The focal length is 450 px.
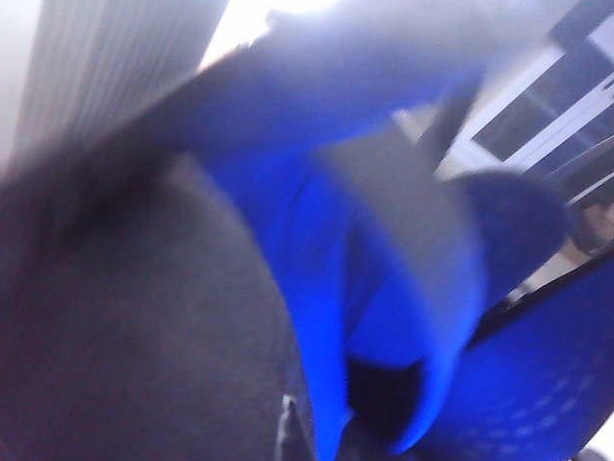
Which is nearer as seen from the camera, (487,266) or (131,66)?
(131,66)

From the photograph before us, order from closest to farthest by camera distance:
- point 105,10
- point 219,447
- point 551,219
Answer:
point 219,447 → point 105,10 → point 551,219

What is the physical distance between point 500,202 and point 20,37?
340 millimetres

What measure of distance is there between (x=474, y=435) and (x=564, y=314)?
20.4 cm

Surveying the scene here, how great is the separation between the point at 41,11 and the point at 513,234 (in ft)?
1.209

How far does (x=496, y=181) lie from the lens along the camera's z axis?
0.365 metres

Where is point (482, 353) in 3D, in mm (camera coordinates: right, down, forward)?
(187, 130, 478)

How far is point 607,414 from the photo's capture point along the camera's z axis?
0.500 metres

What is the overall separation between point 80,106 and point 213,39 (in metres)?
0.057

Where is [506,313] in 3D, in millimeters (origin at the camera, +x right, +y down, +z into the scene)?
(203, 84, 458)

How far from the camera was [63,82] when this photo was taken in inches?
6.59

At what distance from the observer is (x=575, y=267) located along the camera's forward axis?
421mm

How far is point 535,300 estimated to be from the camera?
442 millimetres

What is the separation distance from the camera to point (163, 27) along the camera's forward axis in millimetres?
157

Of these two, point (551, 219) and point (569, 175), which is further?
point (569, 175)

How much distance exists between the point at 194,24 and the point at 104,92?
0.143ft

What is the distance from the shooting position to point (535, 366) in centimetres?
48.1

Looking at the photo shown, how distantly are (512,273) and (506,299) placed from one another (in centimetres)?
5.5

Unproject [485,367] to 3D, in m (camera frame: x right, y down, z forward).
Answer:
(0.194, 0.148, 0.489)

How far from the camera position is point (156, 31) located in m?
0.157

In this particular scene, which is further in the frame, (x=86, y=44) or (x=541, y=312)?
(x=541, y=312)

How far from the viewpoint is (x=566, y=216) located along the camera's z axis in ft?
1.277

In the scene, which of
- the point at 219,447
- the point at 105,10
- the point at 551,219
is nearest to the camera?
the point at 219,447
